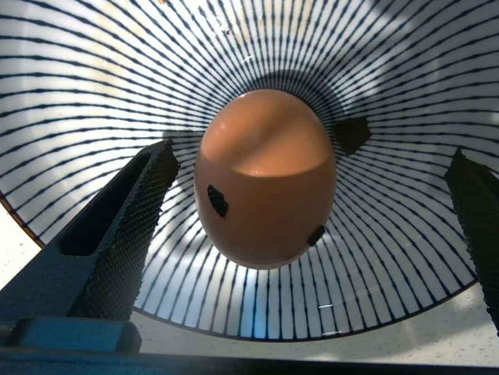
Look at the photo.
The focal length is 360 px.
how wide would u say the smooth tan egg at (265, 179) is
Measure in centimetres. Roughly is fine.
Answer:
Something like 4 centimetres.
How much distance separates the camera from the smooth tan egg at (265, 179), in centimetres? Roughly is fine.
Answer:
9 centimetres or so.
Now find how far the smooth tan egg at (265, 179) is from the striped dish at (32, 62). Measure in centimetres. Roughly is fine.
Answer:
About 8 centimetres, straight-line.
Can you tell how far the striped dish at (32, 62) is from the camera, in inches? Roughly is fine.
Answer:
That's 4 inches.
